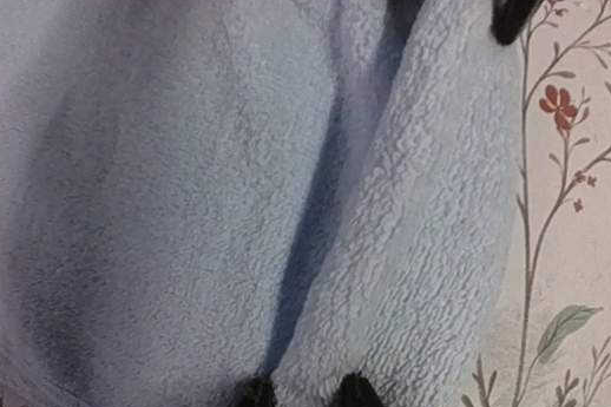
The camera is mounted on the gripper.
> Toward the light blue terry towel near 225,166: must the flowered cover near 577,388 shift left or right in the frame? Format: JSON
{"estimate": "left"}
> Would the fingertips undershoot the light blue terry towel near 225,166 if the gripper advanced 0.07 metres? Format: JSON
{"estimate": false}
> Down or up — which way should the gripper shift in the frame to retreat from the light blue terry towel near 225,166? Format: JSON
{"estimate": "down"}
